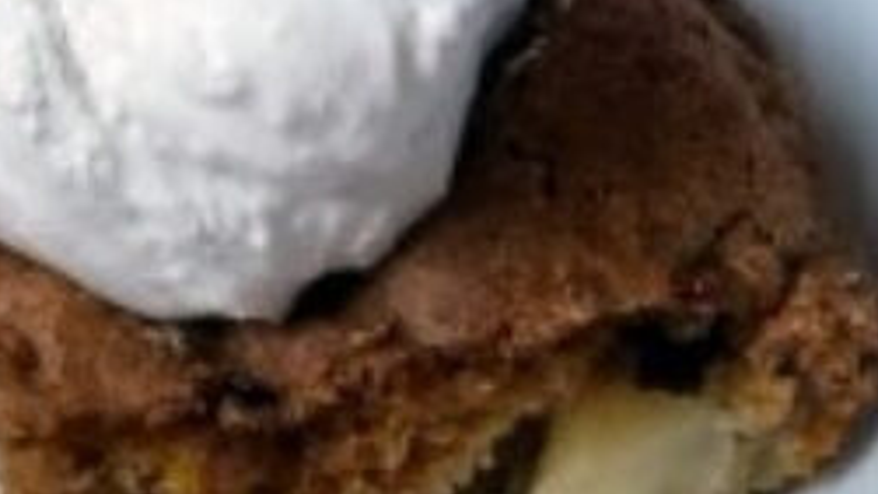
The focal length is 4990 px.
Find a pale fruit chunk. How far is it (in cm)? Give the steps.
Location: (638, 467)
Endpoints: (529, 488), (753, 450)
Size in pixels = √((753 − 529)² + (488 − 450)²) = 227 px
Real size ≈ 2.0 cm
Depth = focal length × real size ÷ size in pixels = 4990 × 2.0 ÷ 227 = 44.0 cm
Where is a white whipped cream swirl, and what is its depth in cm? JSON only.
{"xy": [246, 8], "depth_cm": 41.8}
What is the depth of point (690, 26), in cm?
45.7
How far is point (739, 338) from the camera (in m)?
0.44
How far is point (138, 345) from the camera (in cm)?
43.5
